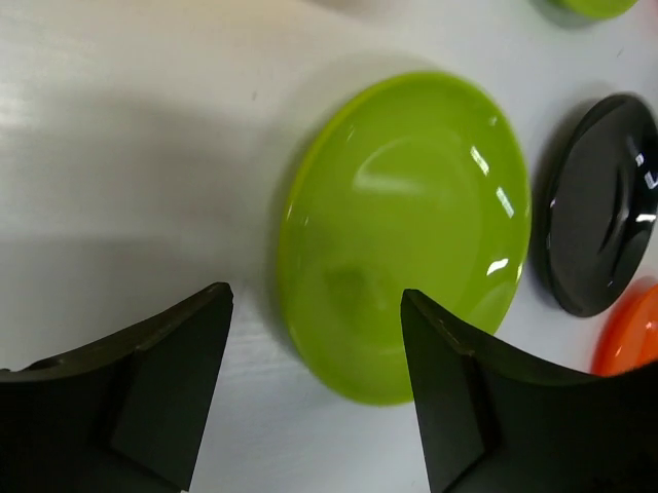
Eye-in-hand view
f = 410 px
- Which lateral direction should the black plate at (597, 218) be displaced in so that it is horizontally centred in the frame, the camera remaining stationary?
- Left.
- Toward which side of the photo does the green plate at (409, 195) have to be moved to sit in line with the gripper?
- Left.
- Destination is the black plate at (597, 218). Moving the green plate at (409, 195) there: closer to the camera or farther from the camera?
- Farther.
